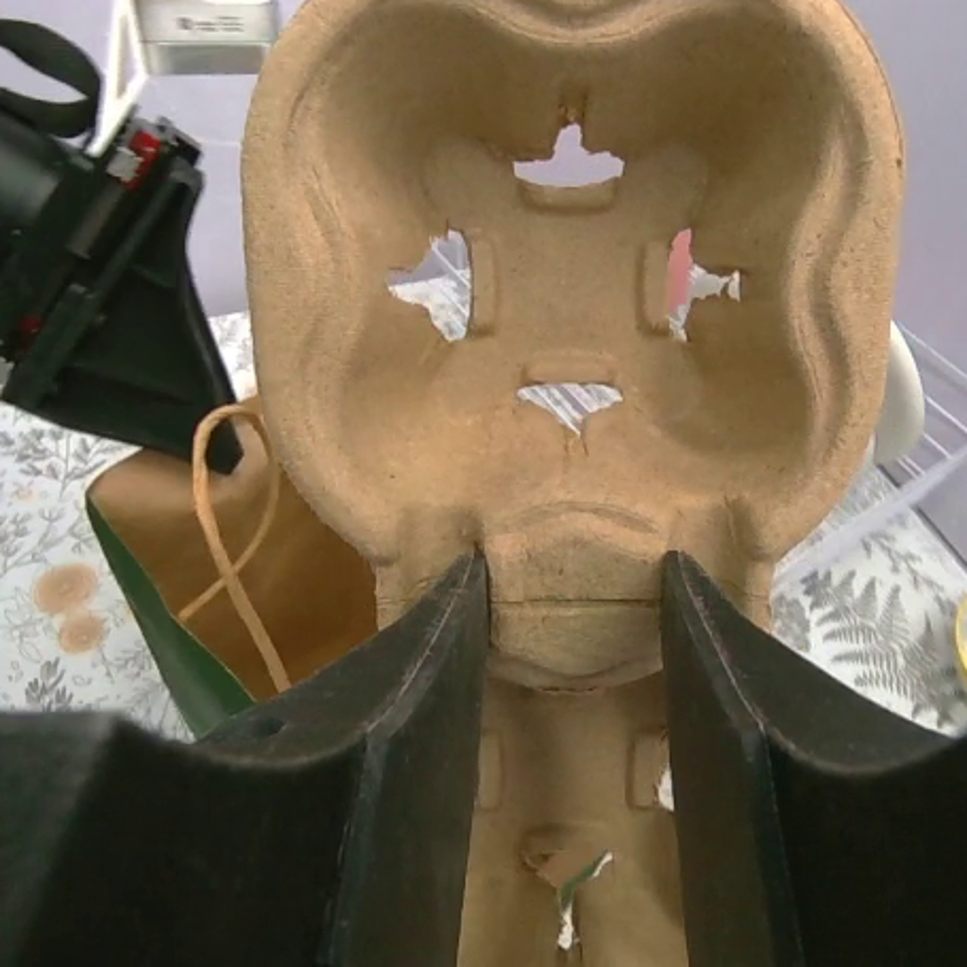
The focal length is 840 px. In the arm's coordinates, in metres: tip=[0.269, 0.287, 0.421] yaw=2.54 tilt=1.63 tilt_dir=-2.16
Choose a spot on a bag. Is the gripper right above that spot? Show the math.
Bag: pixel (156, 540)
Going straight down, the gripper lands at: (577, 573)
Gap right in the image ≈ -0.139 m
Gap up in the image ≈ 0.104 m
Image right, in the arm's axes = (cos(yaw), sin(yaw)) = (cos(2.54), sin(2.54)) = (-0.824, 0.566)
Image up, in the arm's axes = (-sin(yaw), cos(yaw)) = (-0.566, -0.824)
Move = gap right × image right + gap up × image up = -0.139 × (-0.824, 0.566) + 0.104 × (-0.566, -0.824) = (0.056, -0.164) m
New position = tip + move = (0.269, 0.287) + (0.056, -0.164) = (0.325, 0.123) m
Distance to move = √(0.056² + (-0.164)²) = 0.173 m
Lined up (within 0.02 m)? 0.173 ≥ 0.02, so no
